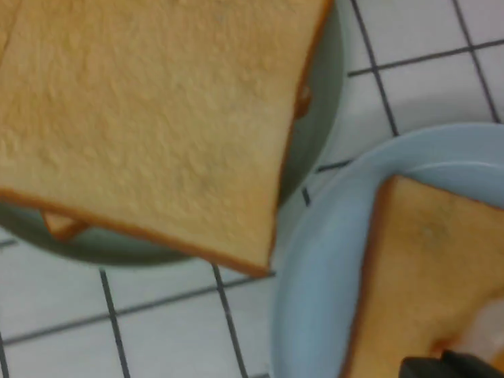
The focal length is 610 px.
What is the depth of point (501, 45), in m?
0.315
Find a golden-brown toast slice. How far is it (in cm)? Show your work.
Pixel: (130, 135)
Edge pixels: (0, 68), (289, 136)
Size in pixels = sqrt((289 - 0)^2 + (136 - 68)^2) = 297 px
True size: about 11.7 cm
Depth = focal length * true size / size in pixels = 610 * 11.7 / 297 = 24.0 cm
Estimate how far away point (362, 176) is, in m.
0.280
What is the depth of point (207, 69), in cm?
24.4
